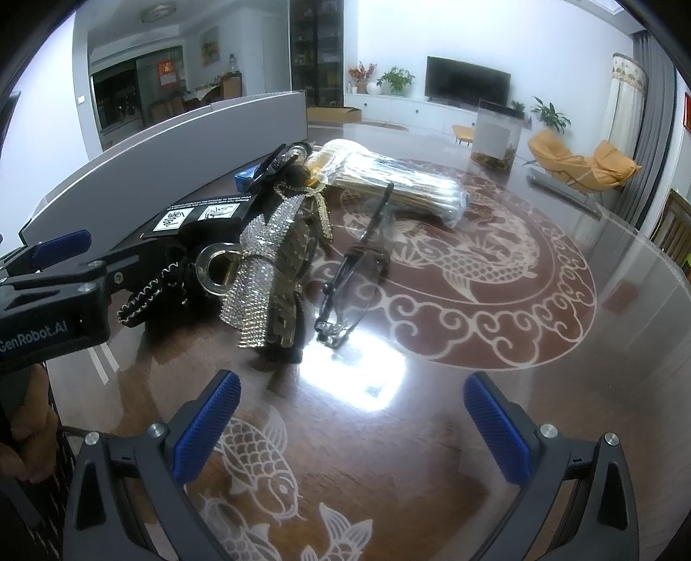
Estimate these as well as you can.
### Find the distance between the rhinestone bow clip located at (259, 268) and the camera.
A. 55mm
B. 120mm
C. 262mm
B

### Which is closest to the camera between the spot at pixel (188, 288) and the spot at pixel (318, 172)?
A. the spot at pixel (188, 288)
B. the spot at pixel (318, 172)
A

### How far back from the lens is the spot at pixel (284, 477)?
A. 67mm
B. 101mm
B

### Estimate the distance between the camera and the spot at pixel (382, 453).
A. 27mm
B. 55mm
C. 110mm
C

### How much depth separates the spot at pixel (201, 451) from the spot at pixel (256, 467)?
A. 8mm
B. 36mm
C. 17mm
B

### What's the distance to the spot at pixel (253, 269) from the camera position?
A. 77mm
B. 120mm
B

